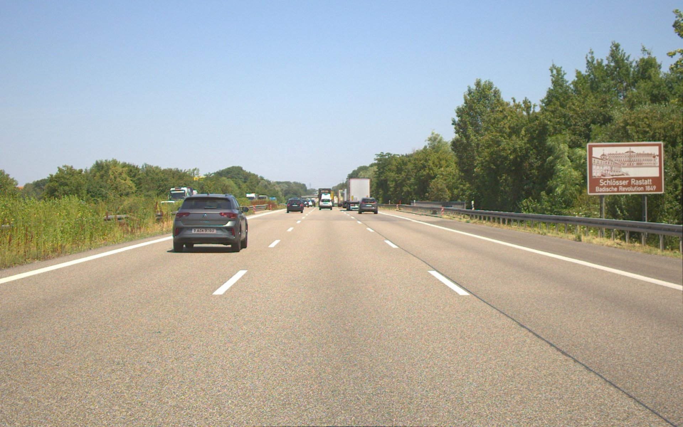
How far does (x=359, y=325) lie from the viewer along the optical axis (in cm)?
1415

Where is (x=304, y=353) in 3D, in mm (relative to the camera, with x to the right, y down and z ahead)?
(-331, 1375, 11713)

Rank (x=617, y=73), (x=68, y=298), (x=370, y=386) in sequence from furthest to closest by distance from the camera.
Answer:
(x=617, y=73), (x=68, y=298), (x=370, y=386)

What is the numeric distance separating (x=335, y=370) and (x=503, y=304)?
6.75 m

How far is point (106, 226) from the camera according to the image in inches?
1491

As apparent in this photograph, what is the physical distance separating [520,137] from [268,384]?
220 ft

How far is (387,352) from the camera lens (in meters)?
11.7

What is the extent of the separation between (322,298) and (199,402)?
894 centimetres

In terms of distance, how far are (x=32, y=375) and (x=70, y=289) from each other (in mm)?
9085

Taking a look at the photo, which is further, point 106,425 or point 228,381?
point 228,381

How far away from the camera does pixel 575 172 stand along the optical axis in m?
63.8

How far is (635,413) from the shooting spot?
8544 mm

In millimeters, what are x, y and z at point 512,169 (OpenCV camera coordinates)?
(10864, -2496, 76307)

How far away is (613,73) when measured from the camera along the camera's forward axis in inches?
2970

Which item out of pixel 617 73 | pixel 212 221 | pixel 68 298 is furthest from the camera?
pixel 617 73

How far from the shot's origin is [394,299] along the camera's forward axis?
17525mm

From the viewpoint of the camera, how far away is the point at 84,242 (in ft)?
109

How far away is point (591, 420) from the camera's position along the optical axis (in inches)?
326

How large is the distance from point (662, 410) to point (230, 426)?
10.5 feet

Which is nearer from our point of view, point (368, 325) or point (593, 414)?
point (593, 414)

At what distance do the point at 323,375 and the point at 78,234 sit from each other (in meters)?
25.4

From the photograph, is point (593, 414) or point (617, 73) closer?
point (593, 414)

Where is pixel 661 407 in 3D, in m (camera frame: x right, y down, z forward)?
(2.34, 1.43, 8.84)
